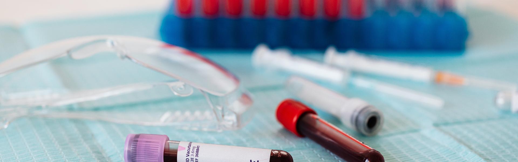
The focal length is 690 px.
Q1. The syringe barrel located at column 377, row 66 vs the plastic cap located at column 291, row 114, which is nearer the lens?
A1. Looks like the plastic cap.

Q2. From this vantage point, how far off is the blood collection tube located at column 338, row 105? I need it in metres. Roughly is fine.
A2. I'd estimate 0.39 metres.

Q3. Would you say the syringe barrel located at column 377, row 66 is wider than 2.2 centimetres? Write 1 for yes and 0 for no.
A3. 0

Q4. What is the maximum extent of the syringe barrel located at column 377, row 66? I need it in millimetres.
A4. Maybe 76 millimetres.

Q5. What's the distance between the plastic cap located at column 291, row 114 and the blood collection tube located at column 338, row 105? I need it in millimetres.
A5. Looks like 34 millimetres.

